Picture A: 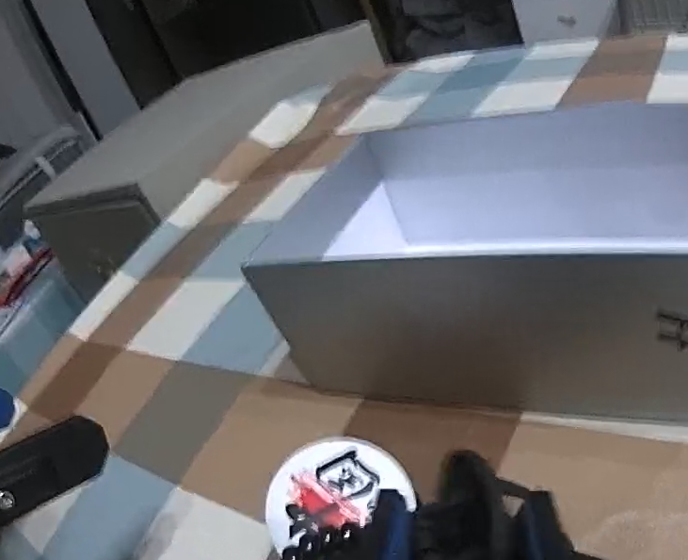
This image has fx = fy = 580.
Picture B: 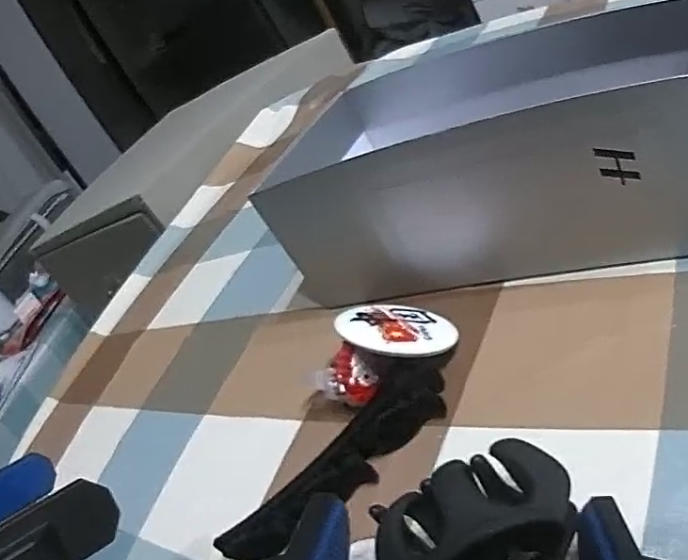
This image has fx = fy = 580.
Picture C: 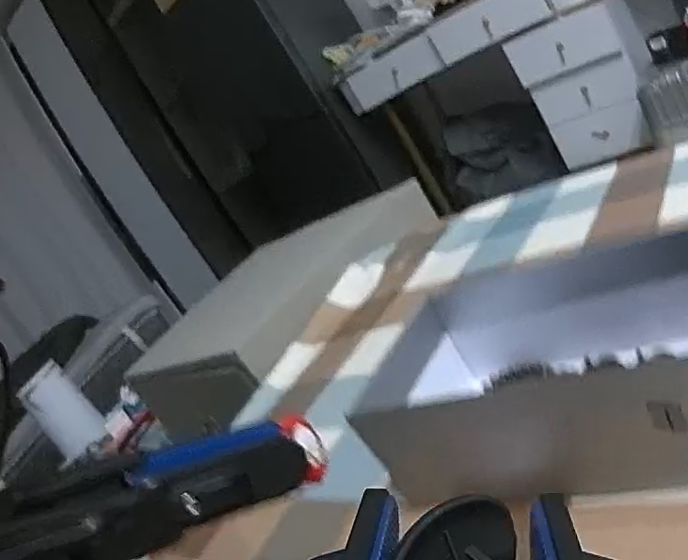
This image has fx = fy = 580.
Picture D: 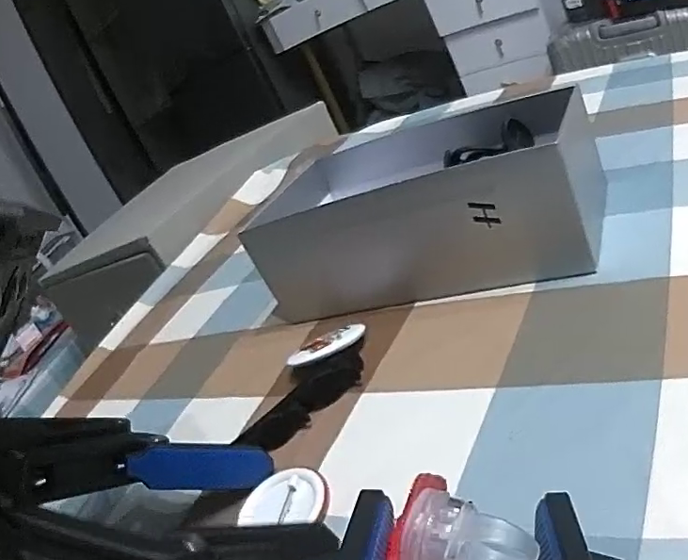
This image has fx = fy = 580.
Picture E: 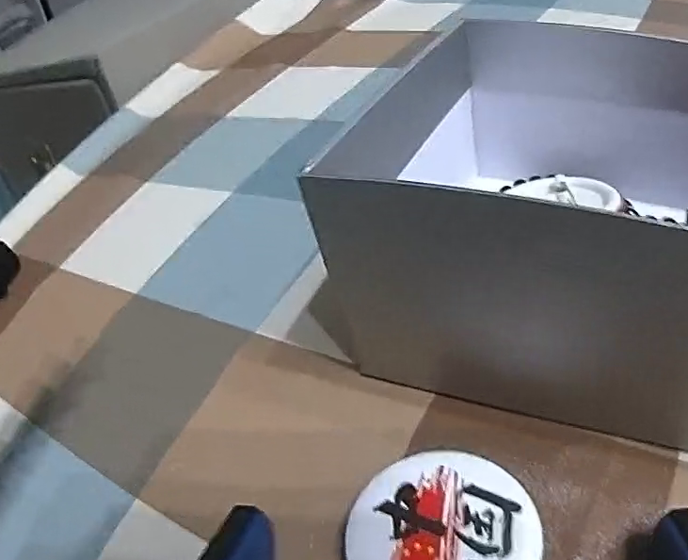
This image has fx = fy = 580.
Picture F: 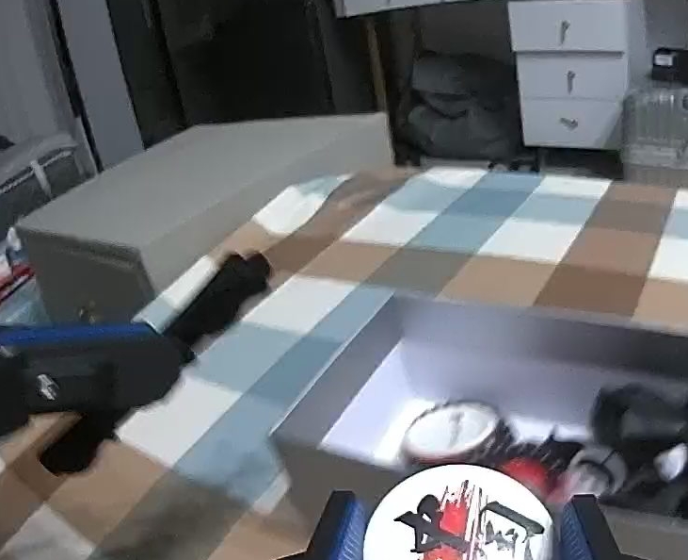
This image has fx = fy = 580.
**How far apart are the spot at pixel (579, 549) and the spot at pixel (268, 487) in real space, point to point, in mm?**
196 mm

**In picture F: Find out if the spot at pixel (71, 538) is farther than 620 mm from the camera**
No

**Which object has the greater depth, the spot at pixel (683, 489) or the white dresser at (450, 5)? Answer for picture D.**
The white dresser at (450, 5)

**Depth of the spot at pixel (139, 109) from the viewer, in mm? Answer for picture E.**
362 mm

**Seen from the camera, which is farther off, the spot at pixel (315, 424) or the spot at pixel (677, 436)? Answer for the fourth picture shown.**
The spot at pixel (315, 424)

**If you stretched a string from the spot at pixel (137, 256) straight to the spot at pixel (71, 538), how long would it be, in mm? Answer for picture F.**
268 mm

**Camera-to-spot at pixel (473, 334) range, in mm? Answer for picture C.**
317 mm

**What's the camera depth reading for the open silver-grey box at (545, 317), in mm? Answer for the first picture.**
149 mm

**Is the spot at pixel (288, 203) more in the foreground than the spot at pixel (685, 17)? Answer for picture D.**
Yes

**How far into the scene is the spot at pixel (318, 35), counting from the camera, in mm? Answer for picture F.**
1920 mm

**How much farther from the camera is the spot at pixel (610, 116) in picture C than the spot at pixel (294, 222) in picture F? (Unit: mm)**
1016 mm

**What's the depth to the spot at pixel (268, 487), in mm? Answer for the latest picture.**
264 mm

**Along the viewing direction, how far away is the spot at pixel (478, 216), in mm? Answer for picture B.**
195 mm

